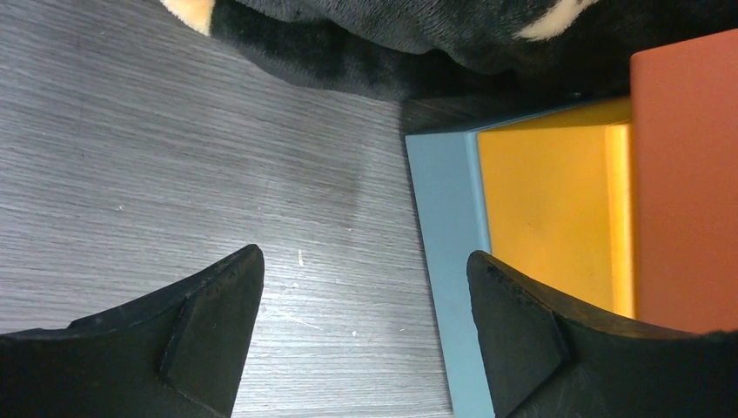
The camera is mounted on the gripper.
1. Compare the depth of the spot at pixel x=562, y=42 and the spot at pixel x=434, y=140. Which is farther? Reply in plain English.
It would be the spot at pixel x=434, y=140.
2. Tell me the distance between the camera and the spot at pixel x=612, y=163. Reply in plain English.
Somewhere near 11.6 cm.
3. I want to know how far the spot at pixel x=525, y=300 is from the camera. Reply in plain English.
9.3 cm, roughly.
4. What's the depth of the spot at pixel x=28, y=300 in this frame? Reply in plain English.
Maybe 18.5 cm.
